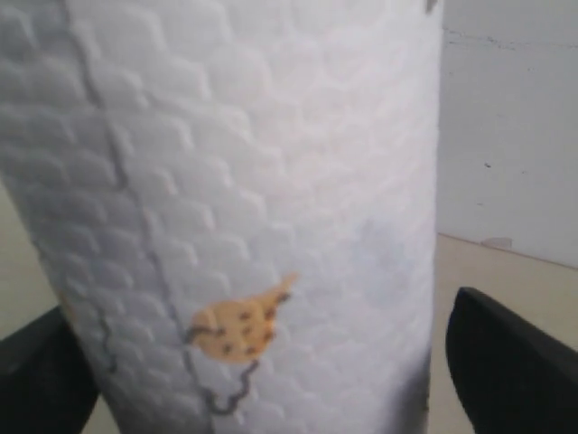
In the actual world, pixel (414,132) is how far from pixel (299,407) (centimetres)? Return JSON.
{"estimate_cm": 4.6}
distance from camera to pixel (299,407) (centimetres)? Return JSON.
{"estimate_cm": 7.2}
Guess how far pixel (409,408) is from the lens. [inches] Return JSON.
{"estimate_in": 3.6}
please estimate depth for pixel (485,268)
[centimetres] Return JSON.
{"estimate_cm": 32.4}
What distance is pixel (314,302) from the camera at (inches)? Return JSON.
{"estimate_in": 2.5}
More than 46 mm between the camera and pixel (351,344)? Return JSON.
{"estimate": true}
